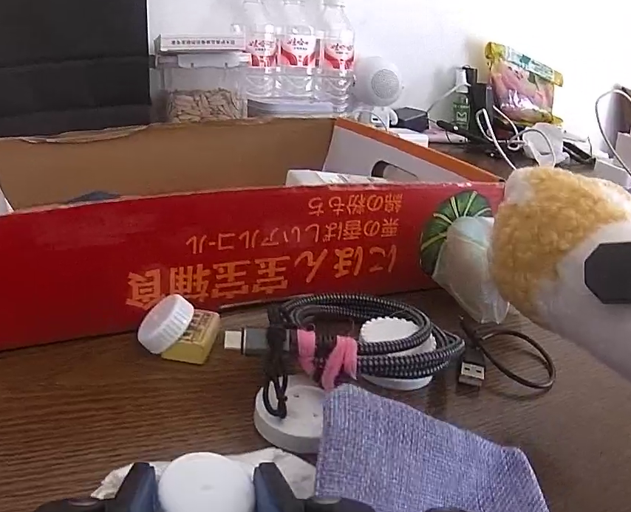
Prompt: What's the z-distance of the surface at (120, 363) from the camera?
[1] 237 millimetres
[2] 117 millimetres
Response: 1

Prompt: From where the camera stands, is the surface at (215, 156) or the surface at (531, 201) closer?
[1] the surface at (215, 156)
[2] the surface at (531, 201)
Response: 2

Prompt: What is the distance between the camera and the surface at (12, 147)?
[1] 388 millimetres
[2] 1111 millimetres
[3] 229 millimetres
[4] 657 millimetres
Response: 1

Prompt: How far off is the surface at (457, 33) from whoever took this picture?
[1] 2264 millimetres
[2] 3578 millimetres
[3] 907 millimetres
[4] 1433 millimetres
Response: 3

